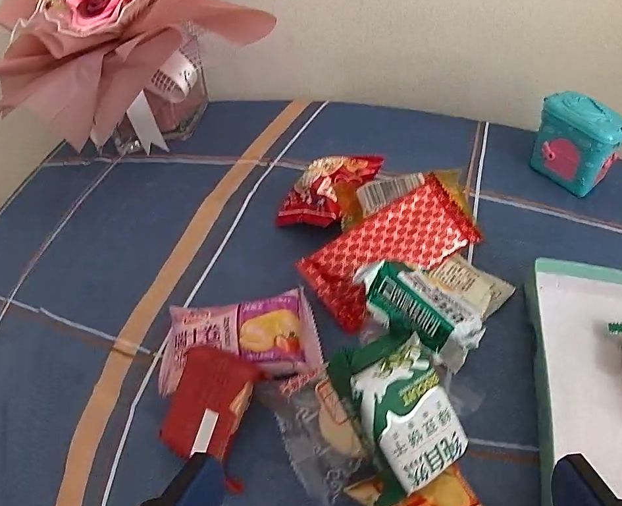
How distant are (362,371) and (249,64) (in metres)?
0.51

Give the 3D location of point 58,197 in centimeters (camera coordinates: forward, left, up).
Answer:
(45.5, 33.2, 9.1)

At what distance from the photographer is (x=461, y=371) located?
0.24 metres

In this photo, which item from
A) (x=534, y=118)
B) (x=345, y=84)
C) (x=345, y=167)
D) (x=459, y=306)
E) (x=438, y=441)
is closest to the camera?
(x=438, y=441)

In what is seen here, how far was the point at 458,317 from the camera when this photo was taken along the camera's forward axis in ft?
0.65

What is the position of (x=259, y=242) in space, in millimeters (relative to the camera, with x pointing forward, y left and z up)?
(335, 43, 10)

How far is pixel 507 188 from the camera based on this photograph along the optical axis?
1.143 feet

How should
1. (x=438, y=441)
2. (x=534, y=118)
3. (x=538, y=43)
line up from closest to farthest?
(x=438, y=441) < (x=538, y=43) < (x=534, y=118)

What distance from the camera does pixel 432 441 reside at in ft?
0.52

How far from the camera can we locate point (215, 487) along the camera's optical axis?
0.09 meters

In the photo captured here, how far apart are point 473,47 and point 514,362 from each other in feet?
1.26

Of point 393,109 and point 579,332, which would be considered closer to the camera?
point 579,332

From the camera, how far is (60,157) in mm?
539

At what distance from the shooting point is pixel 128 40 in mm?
344

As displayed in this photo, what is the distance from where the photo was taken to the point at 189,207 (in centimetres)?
38.0

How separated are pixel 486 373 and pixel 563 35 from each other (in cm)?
40.9

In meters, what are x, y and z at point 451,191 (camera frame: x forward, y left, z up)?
(0.288, -0.102, 0.049)

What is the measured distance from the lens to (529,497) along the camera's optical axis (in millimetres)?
174

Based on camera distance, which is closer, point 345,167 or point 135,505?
point 135,505

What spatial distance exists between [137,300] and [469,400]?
263 mm

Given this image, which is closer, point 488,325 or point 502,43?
point 488,325

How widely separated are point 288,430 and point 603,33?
0.52 meters

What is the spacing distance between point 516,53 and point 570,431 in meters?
0.43
